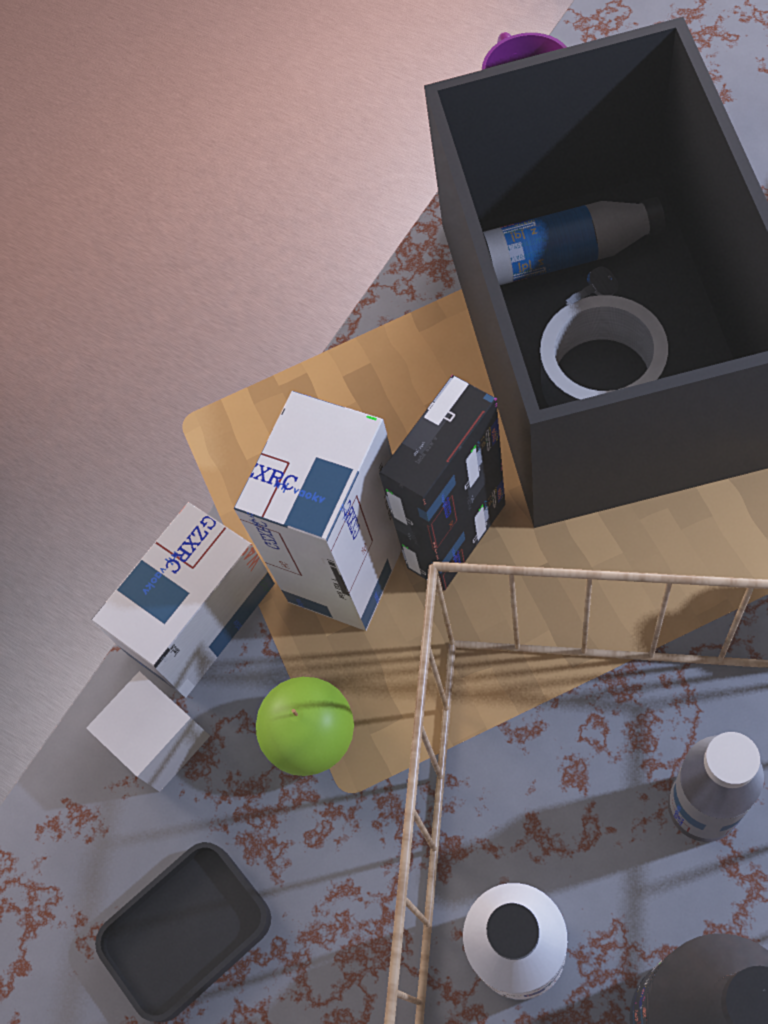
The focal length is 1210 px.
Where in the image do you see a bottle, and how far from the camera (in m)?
[516,940], 0.681 m

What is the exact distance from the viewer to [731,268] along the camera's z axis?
0.914 metres

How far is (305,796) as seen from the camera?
34.28 inches

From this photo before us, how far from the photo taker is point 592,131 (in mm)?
981

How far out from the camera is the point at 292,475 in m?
0.776

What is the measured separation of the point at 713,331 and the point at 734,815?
415 mm

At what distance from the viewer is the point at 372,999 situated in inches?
31.86

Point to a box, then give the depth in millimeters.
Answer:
(446, 479), 788 millimeters

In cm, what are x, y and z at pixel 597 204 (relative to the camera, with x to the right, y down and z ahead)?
(17.5, -25.3, 99.3)

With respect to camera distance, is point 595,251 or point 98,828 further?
point 595,251

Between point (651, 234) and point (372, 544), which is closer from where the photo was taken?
point (372, 544)

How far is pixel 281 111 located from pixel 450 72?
0.339m

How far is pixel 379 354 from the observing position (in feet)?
3.329

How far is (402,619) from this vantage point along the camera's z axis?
91.6 cm

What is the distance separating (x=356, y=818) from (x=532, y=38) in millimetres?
640

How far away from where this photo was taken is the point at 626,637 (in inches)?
34.97

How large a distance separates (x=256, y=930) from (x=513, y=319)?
0.521 m

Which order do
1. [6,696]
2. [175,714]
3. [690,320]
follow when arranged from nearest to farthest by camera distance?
[175,714] → [690,320] → [6,696]

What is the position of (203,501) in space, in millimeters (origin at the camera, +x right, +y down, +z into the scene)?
(-305, -18, 2038)
